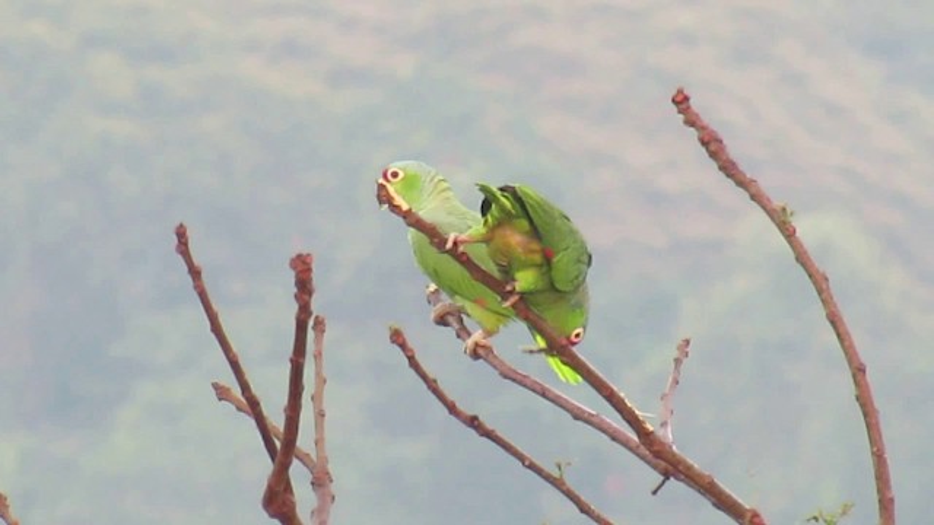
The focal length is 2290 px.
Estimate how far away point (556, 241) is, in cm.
274.8
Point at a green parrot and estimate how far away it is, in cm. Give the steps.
Position in the image: (536, 260)
Edges: (486, 184), (580, 381)
Apparent size = √((580 - 486)² + (381 - 184)²) = 218 px
True size ≈ 26.4 cm
Distance from the camera = focal length · true size / apparent size = 2290 · 26.4 / 218 = 277.3 cm
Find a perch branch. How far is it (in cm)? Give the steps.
Position in the image: (552, 393)
Edges: (426, 293), (680, 477)
Apparent size = √((680 - 426)² + (477 - 293)²) = 314 px
True size ≈ 32.8 cm
Distance from the camera = focal length · true size / apparent size = 2290 · 32.8 / 314 = 239.2 cm
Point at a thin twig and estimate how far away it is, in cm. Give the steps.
Position in the image: (669, 404)
Edges: (654, 495), (683, 339)
Apparent size = √((683 - 654)² + (495 - 339)²) = 159 px
True size ≈ 17.8 cm
Distance from the camera = focal length · true size / apparent size = 2290 · 17.8 / 159 = 256.4 cm
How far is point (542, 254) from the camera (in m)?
2.78
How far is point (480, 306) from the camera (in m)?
3.41
